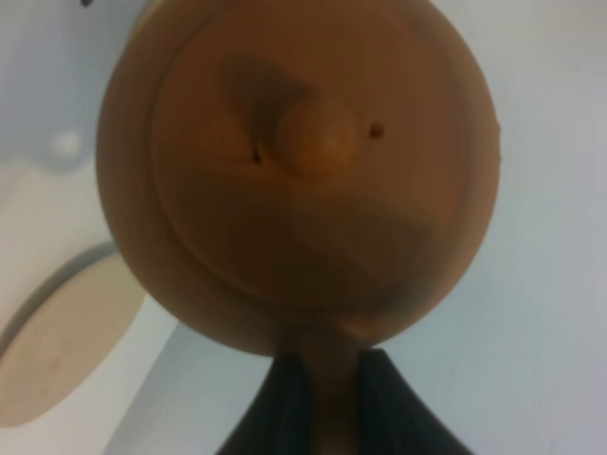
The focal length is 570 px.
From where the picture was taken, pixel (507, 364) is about 516 millimeters away.
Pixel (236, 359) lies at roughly 545 millimeters from the camera.
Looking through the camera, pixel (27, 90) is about 191 millimeters away.
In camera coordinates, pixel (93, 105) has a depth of 228 millimeters.
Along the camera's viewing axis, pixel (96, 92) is 225 millimeters out.
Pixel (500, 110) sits 443 millimeters from the camera.
